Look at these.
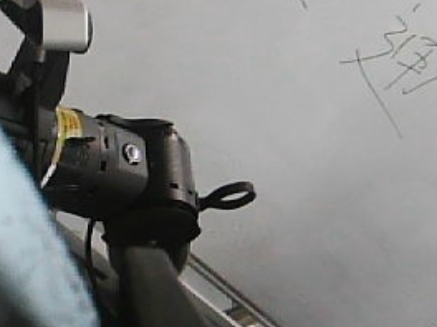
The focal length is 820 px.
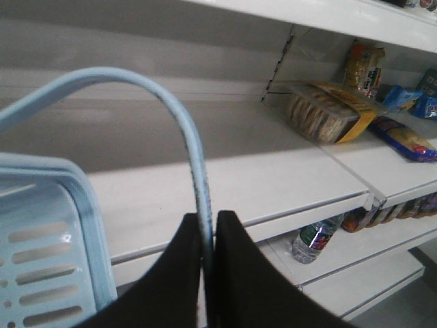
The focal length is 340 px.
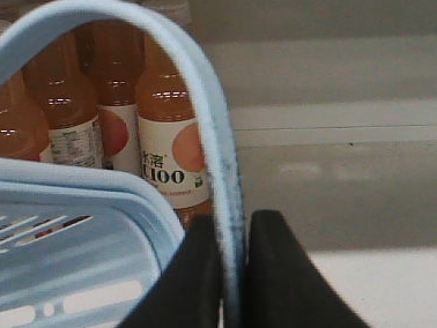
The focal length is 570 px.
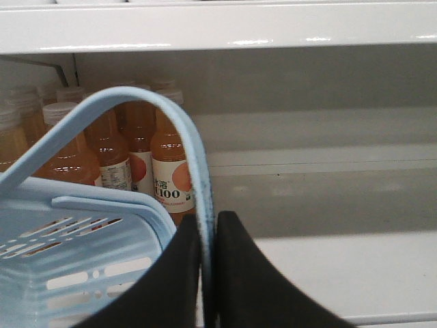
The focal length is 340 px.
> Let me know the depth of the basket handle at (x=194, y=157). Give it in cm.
around 11 cm
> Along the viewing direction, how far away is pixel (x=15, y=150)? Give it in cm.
around 37 cm
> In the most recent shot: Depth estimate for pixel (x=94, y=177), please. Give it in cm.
around 39 cm
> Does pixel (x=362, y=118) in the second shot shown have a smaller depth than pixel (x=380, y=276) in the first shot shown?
yes
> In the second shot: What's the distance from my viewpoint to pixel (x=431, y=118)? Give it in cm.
around 118 cm
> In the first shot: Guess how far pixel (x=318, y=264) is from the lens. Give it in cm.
around 152 cm
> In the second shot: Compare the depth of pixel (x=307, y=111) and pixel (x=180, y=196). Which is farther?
pixel (x=307, y=111)
